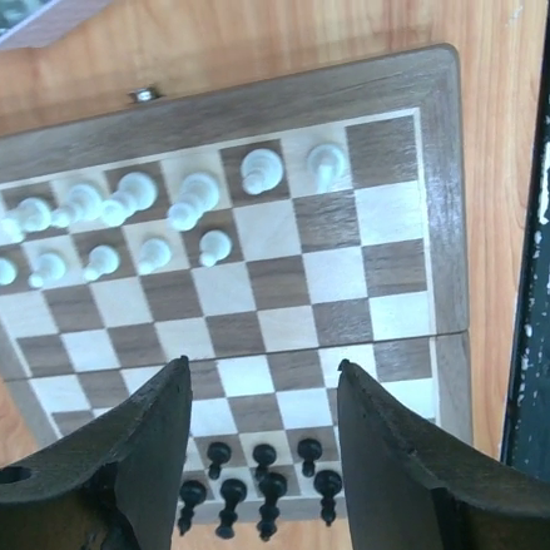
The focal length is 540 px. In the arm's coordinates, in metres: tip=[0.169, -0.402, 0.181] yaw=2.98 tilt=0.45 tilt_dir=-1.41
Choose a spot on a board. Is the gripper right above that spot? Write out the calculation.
Board: at (335, 287)
Spot straight below the gripper: (307, 217)
Gap right in the picture ≈ 0.016 m
Gap up in the picture ≈ -0.038 m
Picture right, in the arm's axes = (cos(yaw), sin(yaw)) = (cos(2.98), sin(2.98)) = (-0.987, 0.161)
Picture up, in the arm's axes = (-sin(yaw), cos(yaw)) = (-0.161, -0.987)
Move = gap right × picture right + gap up × picture up = 0.016 × (-0.987, 0.161) + (-0.038) × (-0.161, -0.987) = (-0.010, 0.040) m
Goal = tip + move = (0.169, -0.402) + (-0.010, 0.040) = (0.159, -0.362) m
Distance to move = √((-0.010)² + 0.040²) = 0.041 m
Lined up (within 0.02 m)? 0.041 ≥ 0.02, so no
